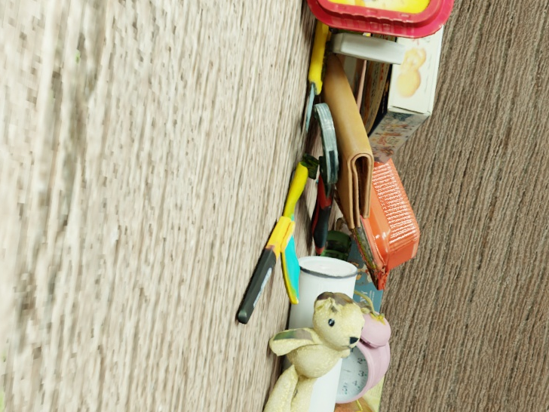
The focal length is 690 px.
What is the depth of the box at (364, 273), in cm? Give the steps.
Edges: (334, 225), (380, 310)
True size across the line of sight: about 15.0 cm
Size in the image = sqrt((380 - 334)^2 + (310 - 225)^2) = 97 px
Depth = focal length * true size / size in the image = 690 * 15.0 / 97 = 106.7 cm
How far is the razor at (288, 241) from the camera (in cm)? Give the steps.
Edges: (313, 156), (290, 302)
True size across the line of sight: about 13.1 cm
Size in the image = sqrt((313 - 290)^2 + (302 - 156)^2) = 148 px
Depth = focal length * true size / size in the image = 690 * 13.1 / 148 = 61.1 cm
